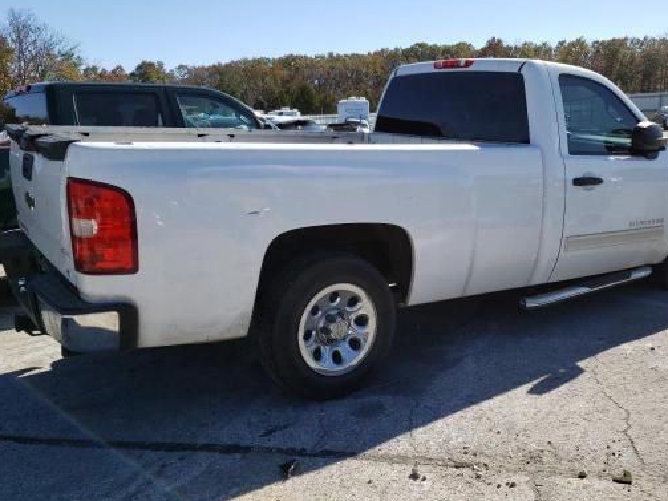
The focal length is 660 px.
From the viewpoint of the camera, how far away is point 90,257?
3.05 meters

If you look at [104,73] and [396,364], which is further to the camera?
[104,73]

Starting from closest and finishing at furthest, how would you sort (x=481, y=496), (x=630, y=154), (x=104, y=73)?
(x=481, y=496) < (x=630, y=154) < (x=104, y=73)

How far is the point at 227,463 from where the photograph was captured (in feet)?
10.6

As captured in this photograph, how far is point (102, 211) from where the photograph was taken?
9.87 feet

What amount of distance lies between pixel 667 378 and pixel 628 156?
1793 millimetres

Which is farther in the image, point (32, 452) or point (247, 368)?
point (247, 368)

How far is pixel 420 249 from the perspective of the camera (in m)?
3.88

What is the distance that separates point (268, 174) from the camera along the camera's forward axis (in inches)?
131

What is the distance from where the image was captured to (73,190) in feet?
9.88

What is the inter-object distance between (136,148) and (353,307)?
1507mm

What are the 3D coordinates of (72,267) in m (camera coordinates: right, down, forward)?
(-1.24, 0.08, 3.18)

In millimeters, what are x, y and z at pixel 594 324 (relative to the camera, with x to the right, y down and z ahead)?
(2045, 584, 5068)

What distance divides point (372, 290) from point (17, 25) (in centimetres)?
4971

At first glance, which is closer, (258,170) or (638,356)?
(258,170)

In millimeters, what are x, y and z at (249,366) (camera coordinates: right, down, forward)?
(-573, 782, 4499)

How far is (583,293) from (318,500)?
110 inches

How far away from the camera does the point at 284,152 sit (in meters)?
3.39

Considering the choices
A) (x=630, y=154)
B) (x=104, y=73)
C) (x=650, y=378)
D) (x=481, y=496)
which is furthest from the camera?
(x=104, y=73)

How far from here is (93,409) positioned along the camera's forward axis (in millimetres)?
3913

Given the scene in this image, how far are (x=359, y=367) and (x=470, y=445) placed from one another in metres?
0.86

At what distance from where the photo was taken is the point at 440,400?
3.82 meters

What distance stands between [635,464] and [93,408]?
297 cm
